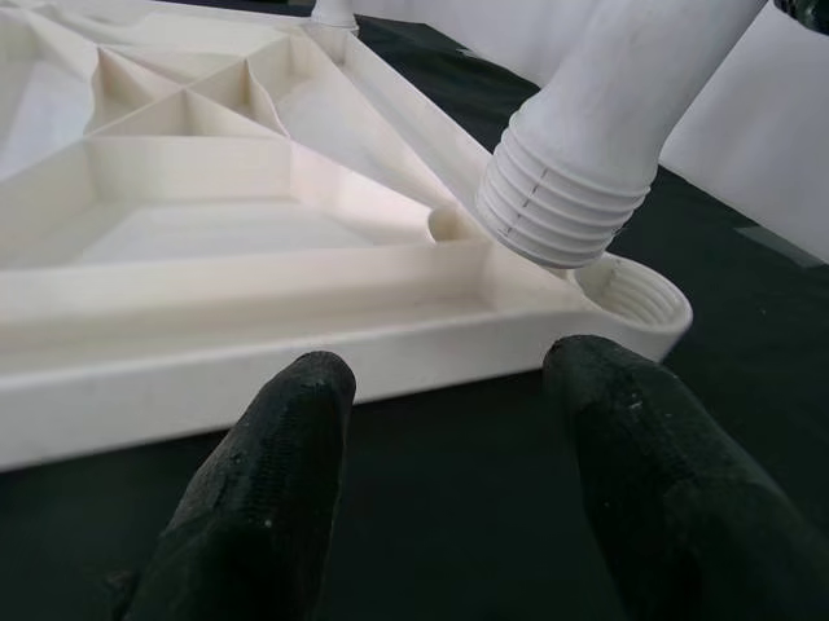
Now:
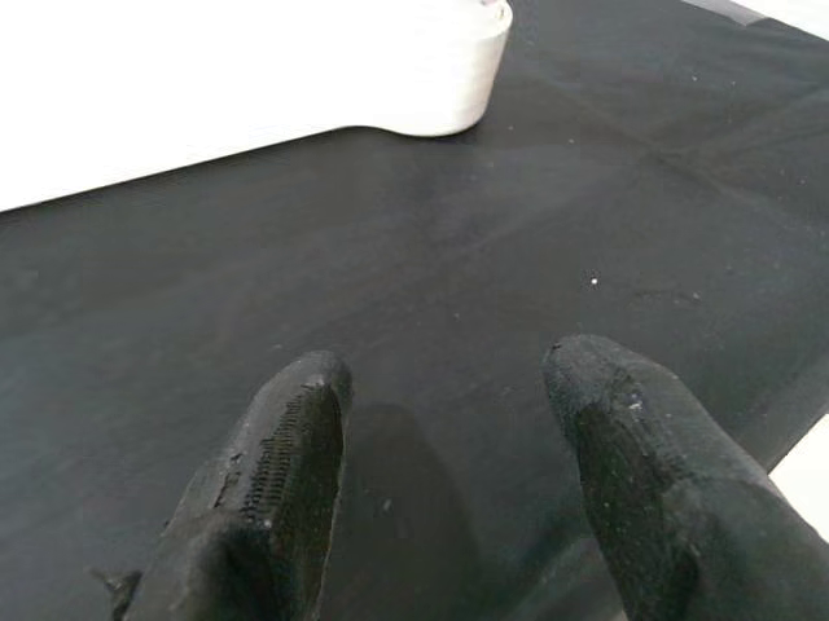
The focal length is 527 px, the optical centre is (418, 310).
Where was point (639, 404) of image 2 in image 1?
on the gripper
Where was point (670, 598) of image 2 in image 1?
on the gripper
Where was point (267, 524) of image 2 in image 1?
on the gripper
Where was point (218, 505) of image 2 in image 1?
on the gripper
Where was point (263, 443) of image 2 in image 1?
on the gripper
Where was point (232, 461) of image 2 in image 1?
on the gripper
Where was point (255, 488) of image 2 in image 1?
on the gripper
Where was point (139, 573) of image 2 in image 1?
on the gripper
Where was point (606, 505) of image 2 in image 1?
on the gripper
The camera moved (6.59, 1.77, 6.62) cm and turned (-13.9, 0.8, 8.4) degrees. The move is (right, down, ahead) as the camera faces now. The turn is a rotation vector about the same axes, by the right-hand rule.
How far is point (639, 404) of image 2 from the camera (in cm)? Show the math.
In image 1: it moves with the camera, so can't triangulate
Depth by eye ~ 7.0 cm
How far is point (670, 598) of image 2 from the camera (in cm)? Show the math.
In image 1: it moves with the camera, so can't triangulate
Depth by eye ~ 6.2 cm
